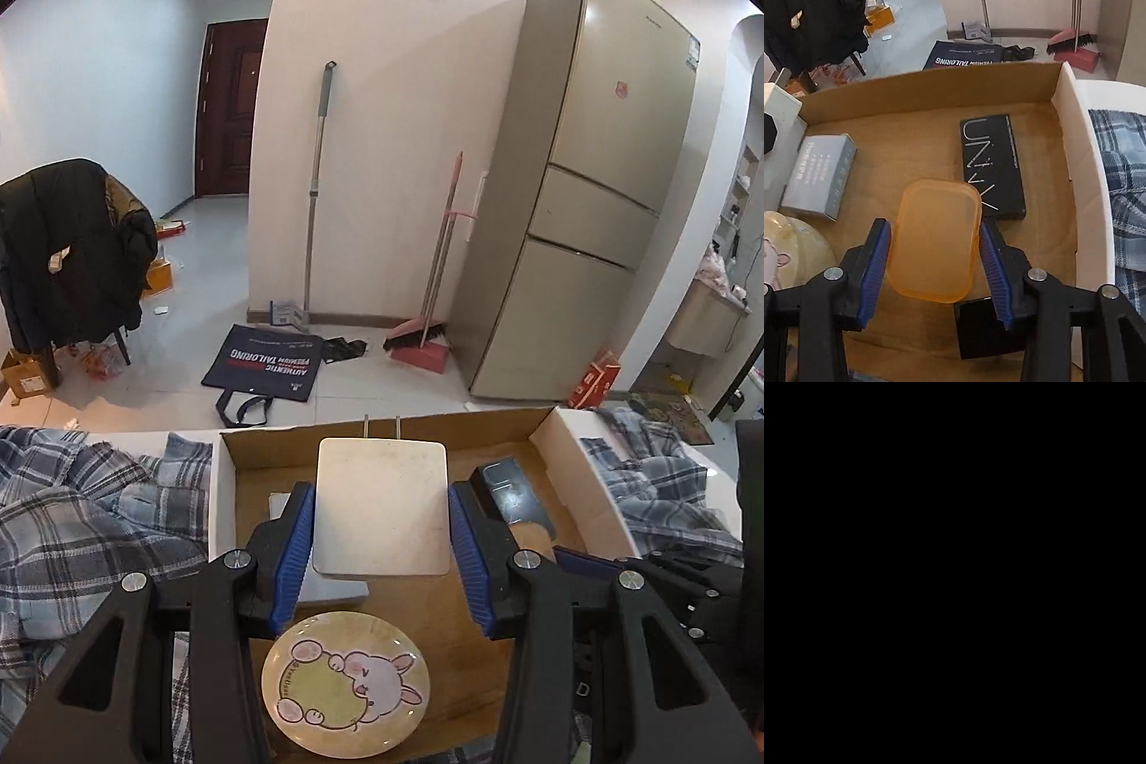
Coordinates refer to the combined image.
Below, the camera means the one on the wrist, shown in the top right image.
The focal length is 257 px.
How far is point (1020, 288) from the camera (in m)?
0.074
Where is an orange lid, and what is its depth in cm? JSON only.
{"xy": [935, 241], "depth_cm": 11.2}
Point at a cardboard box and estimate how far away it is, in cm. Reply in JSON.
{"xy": [933, 81], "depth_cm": 17.8}
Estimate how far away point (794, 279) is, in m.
0.114
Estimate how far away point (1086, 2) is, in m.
1.011
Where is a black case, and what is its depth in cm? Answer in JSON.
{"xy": [992, 169], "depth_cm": 14.7}
